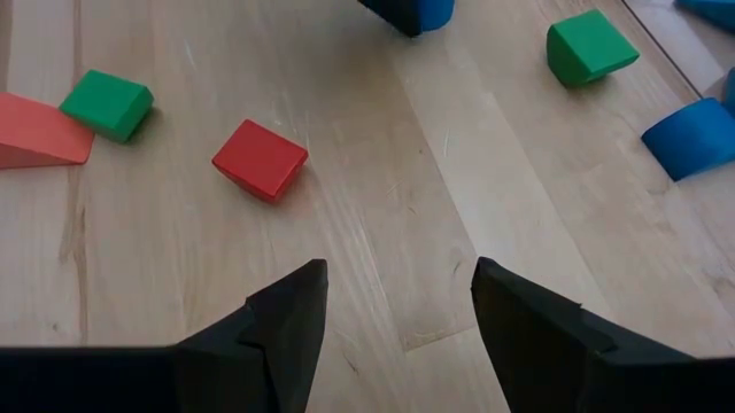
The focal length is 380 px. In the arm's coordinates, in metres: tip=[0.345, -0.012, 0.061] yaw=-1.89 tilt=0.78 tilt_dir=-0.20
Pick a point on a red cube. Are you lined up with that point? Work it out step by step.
Red cube: at (258, 160)
Where the gripper would land if it went straight down: (410, 309)
Offset right in the image ≈ -0.070 m
Offset up in the image ≈ 0.068 m
Image right, in the arm's axes = (cos(yaw), sin(yaw)) = (cos(-1.89), sin(-1.89)) = (-0.314, -0.949)
Image up, in the arm's axes = (-sin(yaw), cos(yaw)) = (0.949, -0.314)
Move = offset right · image right + offset up · image up = -0.070 · (-0.314, -0.949) + 0.068 · (0.949, -0.314) = (0.087, 0.045) m
Target = tip + move = (0.345, -0.012) + (0.087, 0.045) = (0.432, 0.033) m
Length of the move = √(0.087² + 0.045²) = 0.098 m
Lined up (within 0.02 m)? 0.098 ≥ 0.02, so no
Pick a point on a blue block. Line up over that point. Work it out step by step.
Blue block: at (690, 139)
Where the gripper would land if it went straight down: (410, 309)
Offset right in the image ≈ 0.139 m
Offset up in the image ≈ 0.077 m
Image right, in the arm's axes = (cos(yaw), sin(yaw)) = (cos(-1.89), sin(-1.89)) = (-0.314, -0.949)
Image up, in the arm's axes = (-sin(yaw), cos(yaw)) = (0.949, -0.314)
Move = offset right · image right + offset up · image up = 0.139 · (-0.314, -0.949) + 0.077 · (0.949, -0.314) = (0.029, -0.156) m
Target = tip + move = (0.345, -0.012) + (0.029, -0.156) = (0.374, -0.168) m
Length of the move = √(0.029² + (-0.156)²) = 0.159 m
Already lined up (within 0.02 m)? 0.159 ≥ 0.02, so no
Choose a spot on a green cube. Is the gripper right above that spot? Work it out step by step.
Green cube: at (590, 51)
Where the gripper would land if it went straight down: (410, 309)
Offset right in the image ≈ 0.101 m
Offset up in the image ≈ 0.129 m
Image right, in the arm's axes = (cos(yaw), sin(yaw)) = (cos(-1.89), sin(-1.89)) = (-0.314, -0.949)
Image up, in the arm's axes = (-sin(yaw), cos(yaw)) = (0.949, -0.314)
Move = offset right · image right + offset up · image up = 0.101 · (-0.314, -0.949) + 0.129 · (0.949, -0.314) = (0.091, -0.136) m
Target = tip + move = (0.345, -0.012) + (0.091, -0.136) = (0.436, -0.148) m
Length of the move = √(0.091² + (-0.136)²) = 0.164 m
Lined up (within 0.02 m)? 0.164 ≥ 0.02, so no
